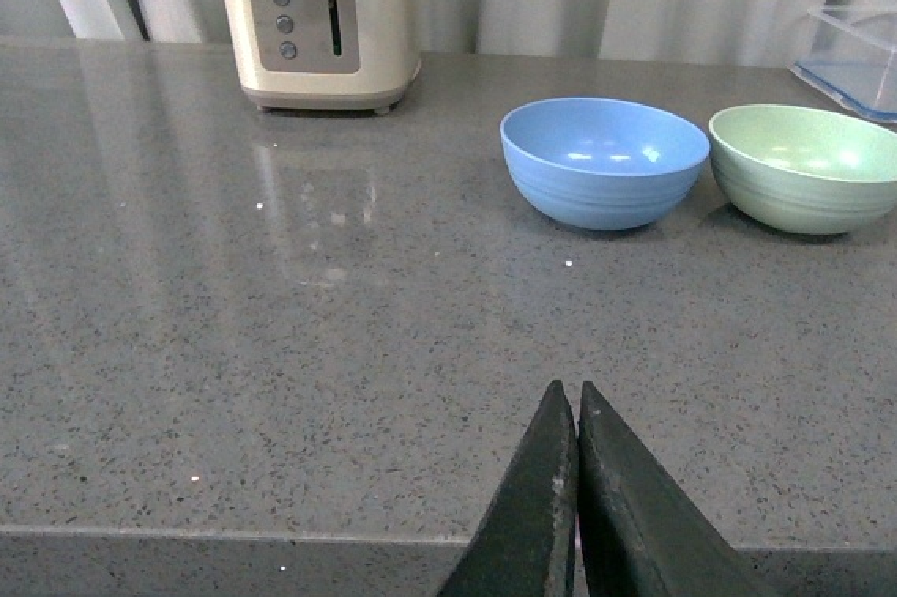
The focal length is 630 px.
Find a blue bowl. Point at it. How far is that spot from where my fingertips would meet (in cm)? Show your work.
Where the fingertips would meet: pixel (559, 404), depth ≈ 10.2 cm
Blue bowl: pixel (647, 156), depth ≈ 45.3 cm
Forward = object depth - fingertip depth = 45.3 - 10.2 = 35.1 cm
Right of the fingertips ≈ 9.4 cm
Down from the fingertips ≈ -10.5 cm
Total distance = √(forward² + right² + down²) = √(35.1² + 9.4² + (-10.5)²) = 37.8 cm
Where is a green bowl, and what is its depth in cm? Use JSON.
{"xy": [785, 152], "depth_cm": 47.0}
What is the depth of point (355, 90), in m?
0.547
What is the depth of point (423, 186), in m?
0.461
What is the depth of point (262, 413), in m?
0.268
